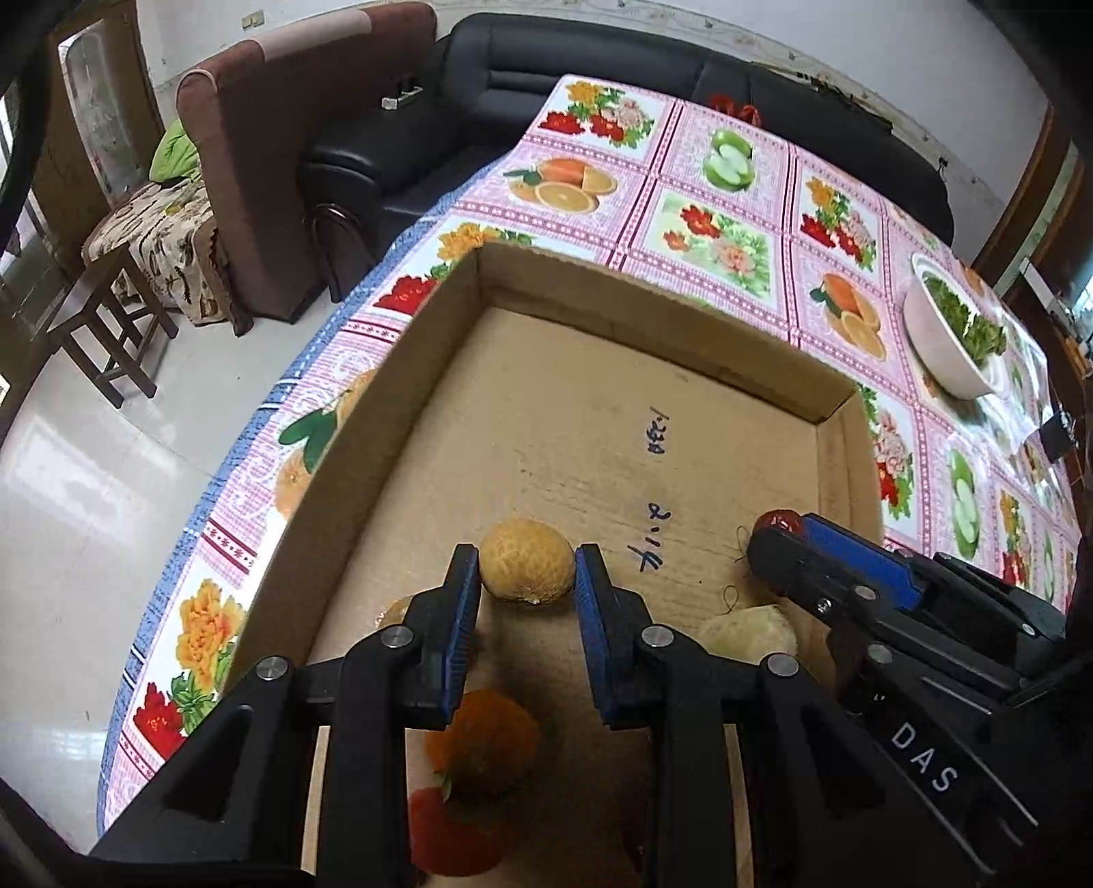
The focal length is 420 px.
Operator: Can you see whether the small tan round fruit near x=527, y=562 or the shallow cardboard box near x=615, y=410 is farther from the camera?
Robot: The shallow cardboard box
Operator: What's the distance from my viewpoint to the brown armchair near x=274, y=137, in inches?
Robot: 28.1 inches
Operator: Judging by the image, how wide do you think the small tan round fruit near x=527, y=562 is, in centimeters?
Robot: 2.7 centimeters
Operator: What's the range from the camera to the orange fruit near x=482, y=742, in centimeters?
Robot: 9.3 centimeters
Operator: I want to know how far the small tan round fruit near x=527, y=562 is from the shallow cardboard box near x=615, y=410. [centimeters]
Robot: 9.2 centimeters
